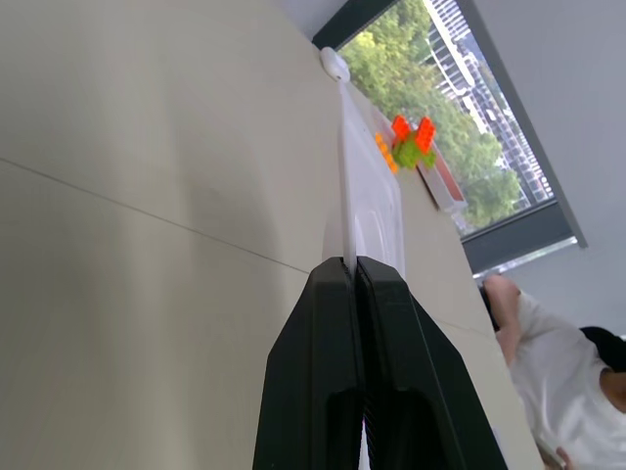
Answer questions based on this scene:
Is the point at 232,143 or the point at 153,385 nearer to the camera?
the point at 153,385

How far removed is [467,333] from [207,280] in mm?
433

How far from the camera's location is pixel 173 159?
0.24 metres

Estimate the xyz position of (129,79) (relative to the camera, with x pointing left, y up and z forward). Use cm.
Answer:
(11.5, 9.8, 23.8)

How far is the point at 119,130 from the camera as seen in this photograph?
0.709 ft

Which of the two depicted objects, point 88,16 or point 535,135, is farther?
point 535,135

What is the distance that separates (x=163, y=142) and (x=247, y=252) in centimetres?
8.6

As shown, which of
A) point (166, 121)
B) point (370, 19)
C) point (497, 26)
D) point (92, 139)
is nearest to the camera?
point (92, 139)

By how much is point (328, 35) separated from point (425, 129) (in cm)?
28.2

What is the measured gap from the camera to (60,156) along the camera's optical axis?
0.18 meters

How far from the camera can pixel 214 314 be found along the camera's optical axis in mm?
211

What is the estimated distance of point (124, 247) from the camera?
18.7 cm

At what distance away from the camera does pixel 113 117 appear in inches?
8.53

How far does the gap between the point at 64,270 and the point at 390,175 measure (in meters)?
0.15

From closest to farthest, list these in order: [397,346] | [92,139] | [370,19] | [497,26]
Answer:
[397,346] → [92,139] → [370,19] → [497,26]

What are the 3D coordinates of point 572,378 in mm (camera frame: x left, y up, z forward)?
(-640, -351, 943)

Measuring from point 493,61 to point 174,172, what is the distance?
98.4 cm

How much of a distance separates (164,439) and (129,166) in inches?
5.47

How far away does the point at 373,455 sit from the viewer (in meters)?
0.07

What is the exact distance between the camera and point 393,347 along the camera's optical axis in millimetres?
63

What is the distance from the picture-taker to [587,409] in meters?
0.92

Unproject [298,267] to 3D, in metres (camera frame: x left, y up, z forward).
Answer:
(0.011, -0.023, 0.287)

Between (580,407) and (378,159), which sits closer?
(378,159)
